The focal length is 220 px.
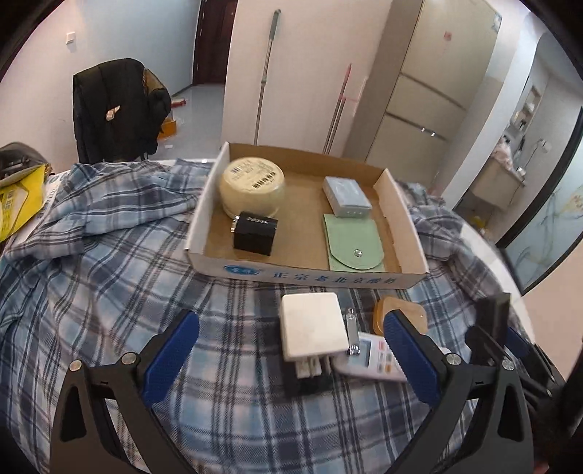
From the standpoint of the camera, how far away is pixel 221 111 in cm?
224.9

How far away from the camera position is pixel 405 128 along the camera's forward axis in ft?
3.306

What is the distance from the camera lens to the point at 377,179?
324 millimetres

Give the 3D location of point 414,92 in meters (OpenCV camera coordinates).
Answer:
(0.640, -0.799, 0.825)

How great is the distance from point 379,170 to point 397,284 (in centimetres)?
18.2

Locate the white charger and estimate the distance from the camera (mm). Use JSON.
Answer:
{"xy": [313, 326], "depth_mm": 155}

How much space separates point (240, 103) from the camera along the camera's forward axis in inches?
51.55

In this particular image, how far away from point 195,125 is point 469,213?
320.4cm

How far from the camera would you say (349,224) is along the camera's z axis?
0.268 meters

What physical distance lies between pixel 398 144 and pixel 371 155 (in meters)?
0.177

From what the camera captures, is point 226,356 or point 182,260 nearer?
point 226,356

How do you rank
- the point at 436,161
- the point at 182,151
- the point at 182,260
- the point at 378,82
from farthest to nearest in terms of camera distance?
the point at 182,151 → the point at 436,161 → the point at 378,82 → the point at 182,260

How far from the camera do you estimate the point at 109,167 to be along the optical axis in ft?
0.832

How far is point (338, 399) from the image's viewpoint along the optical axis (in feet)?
0.507

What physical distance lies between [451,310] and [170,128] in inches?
91.27

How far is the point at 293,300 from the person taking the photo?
166 mm

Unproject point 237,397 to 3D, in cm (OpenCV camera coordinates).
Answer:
(-4.2, 11.8, 14.2)

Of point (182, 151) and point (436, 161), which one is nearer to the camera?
point (436, 161)
